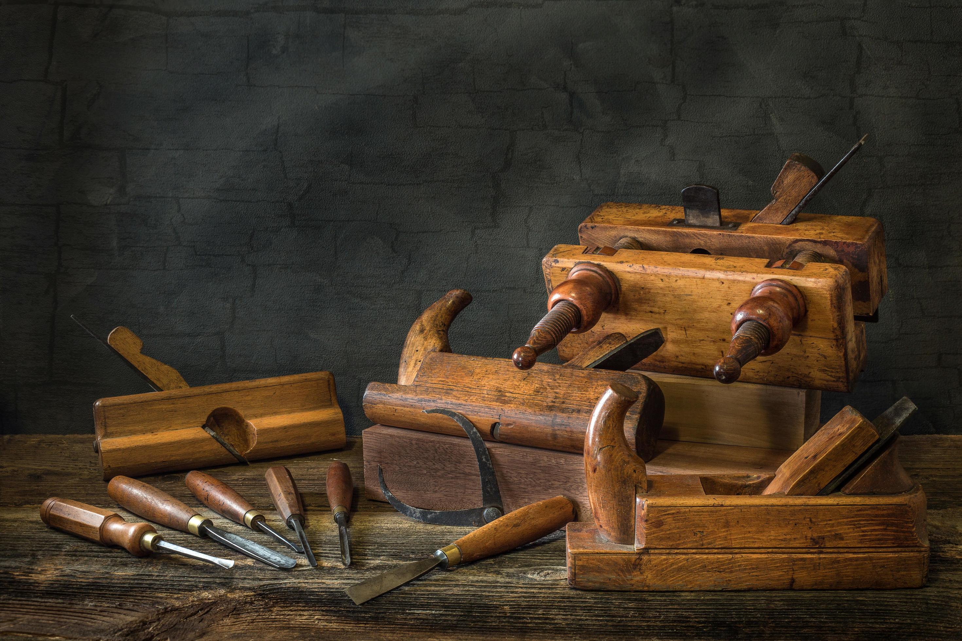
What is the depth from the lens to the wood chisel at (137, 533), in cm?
176.0
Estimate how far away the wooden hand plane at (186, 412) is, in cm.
194.6
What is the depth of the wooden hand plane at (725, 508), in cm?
166.7
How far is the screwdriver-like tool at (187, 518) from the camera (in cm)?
179.0
